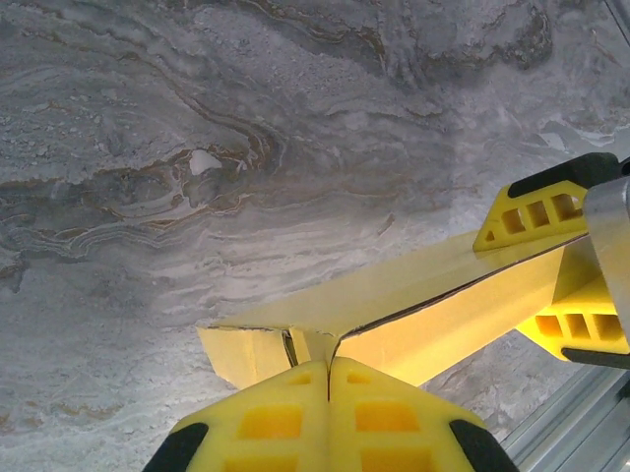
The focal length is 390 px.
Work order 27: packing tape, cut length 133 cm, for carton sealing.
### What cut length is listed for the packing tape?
The listed cut length is 133 cm.

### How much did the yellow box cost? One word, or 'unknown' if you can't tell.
Unknown

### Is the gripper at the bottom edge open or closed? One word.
Closed

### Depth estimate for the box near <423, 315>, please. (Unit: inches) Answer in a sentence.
Its depth is about 4.1 in.

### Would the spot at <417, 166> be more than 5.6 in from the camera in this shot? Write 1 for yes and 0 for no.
1

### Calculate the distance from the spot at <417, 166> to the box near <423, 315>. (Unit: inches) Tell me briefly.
Best guess: 10.0 in.

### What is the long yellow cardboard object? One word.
Box

